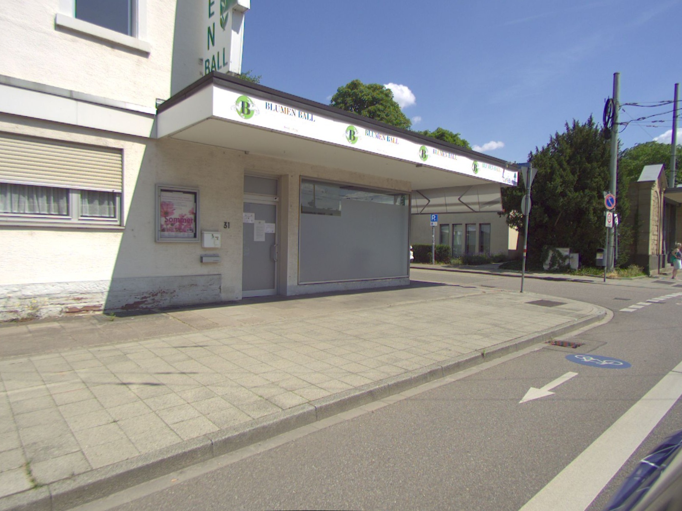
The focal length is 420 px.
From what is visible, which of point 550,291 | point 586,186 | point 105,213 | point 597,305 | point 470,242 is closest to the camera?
point 105,213

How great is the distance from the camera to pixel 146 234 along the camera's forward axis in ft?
24.3

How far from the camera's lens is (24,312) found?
6138mm

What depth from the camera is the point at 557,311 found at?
9.17 meters

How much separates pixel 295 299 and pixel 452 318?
3.21 m

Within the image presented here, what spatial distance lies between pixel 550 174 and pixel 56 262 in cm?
2074

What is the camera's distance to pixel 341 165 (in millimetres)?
10610

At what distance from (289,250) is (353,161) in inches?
99.4

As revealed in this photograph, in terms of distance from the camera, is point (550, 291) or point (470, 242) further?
point (470, 242)

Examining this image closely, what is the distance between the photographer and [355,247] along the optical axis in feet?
36.9

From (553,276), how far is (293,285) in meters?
13.4

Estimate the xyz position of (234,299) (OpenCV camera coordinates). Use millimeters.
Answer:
(-2208, 869, 8599)

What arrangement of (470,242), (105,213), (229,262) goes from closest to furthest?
(105,213) < (229,262) < (470,242)

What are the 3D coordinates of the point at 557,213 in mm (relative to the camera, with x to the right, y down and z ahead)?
(10266, -1914, 20881)

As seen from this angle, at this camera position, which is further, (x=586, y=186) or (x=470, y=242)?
(x=470, y=242)

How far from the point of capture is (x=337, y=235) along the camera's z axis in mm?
10789

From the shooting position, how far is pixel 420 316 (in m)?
7.86

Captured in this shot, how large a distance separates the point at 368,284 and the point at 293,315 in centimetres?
453

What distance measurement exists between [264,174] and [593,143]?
61.8 ft

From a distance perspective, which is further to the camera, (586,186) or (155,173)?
(586,186)

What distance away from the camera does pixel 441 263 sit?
24.2 meters

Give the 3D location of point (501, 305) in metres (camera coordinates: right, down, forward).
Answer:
(3.55, 1.07, 9.70)

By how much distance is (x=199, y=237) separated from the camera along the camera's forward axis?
8.11m
